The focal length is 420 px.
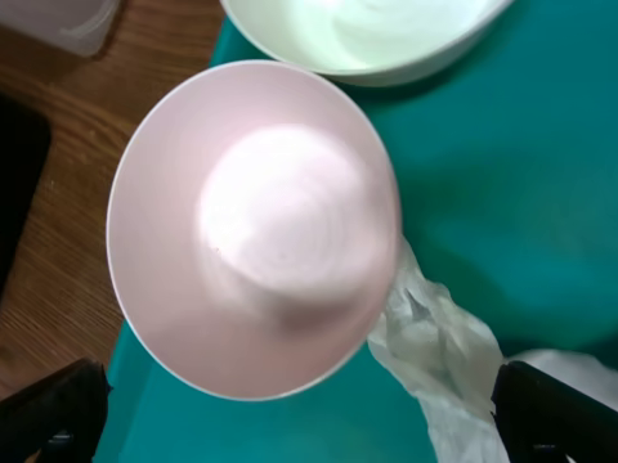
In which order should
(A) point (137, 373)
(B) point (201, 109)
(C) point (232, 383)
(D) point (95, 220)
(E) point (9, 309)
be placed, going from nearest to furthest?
(C) point (232, 383) → (B) point (201, 109) → (A) point (137, 373) → (D) point (95, 220) → (E) point (9, 309)

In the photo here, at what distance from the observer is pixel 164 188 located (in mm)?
178

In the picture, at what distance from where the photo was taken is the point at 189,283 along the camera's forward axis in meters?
0.186

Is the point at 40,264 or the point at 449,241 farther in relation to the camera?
the point at 40,264

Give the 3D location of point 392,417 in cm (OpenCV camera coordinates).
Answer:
(3.5, 7.9, 17.7)

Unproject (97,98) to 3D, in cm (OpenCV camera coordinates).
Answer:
(-12.2, -7.7, 23.6)

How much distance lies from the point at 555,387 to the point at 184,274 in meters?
0.148

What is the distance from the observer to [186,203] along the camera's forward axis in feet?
0.613

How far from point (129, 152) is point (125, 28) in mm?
111

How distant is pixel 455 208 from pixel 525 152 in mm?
34

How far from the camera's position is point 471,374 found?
0.467 ft

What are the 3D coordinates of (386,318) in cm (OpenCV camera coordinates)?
(2.9, 3.3, 15.9)

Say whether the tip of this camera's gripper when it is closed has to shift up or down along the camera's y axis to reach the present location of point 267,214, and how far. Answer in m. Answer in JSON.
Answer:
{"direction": "up", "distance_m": 0.042}

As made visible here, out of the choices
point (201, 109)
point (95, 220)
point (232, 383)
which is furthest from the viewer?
point (95, 220)

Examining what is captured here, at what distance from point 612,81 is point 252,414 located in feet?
0.667

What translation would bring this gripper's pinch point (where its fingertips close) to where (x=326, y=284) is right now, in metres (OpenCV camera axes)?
(0.009, -0.012, 0.083)

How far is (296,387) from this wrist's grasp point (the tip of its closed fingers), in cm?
3.8

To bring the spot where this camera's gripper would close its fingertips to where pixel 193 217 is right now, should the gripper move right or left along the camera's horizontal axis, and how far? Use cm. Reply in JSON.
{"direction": "left", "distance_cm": 5.1}

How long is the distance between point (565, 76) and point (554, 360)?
10.5cm

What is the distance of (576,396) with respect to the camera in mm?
73

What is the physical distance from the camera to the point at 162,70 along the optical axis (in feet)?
0.730

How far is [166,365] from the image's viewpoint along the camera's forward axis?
0.501 feet

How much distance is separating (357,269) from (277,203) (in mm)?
47

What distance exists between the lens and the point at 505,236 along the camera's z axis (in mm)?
165

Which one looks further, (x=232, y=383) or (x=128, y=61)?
(x=128, y=61)

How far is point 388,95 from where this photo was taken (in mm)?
181

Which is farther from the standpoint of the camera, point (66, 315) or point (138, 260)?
point (66, 315)
